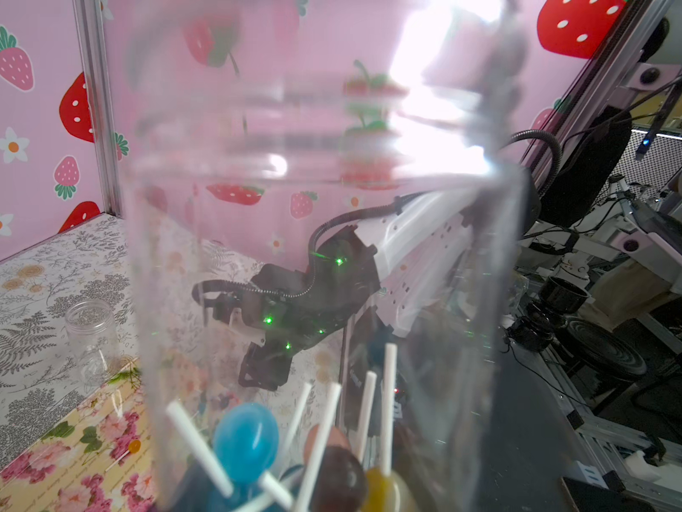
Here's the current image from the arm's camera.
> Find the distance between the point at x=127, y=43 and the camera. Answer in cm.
60.0
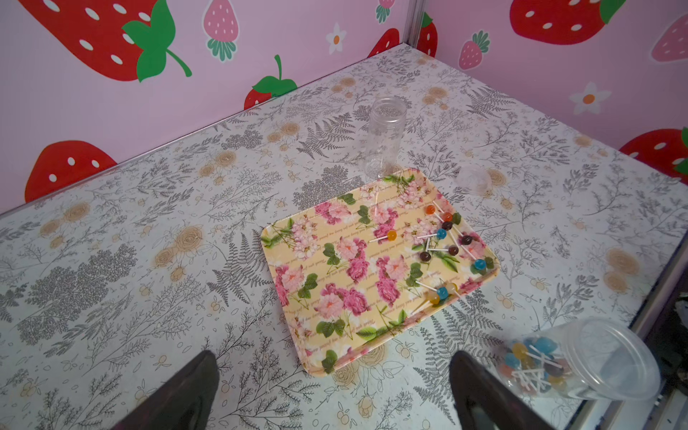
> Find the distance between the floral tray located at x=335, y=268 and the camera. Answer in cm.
34.2
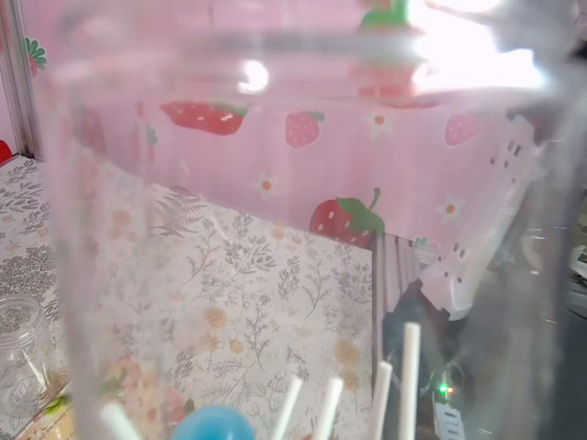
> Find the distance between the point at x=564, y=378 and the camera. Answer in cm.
57.3
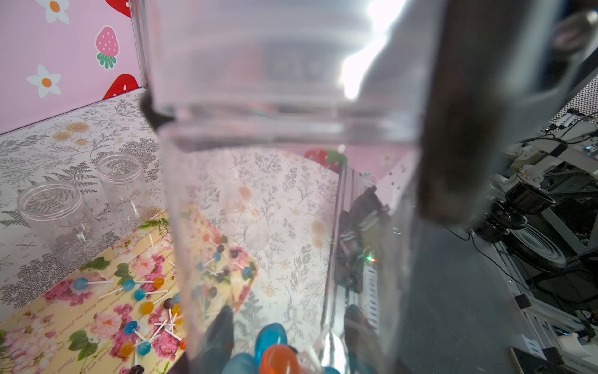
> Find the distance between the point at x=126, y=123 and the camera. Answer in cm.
54.2
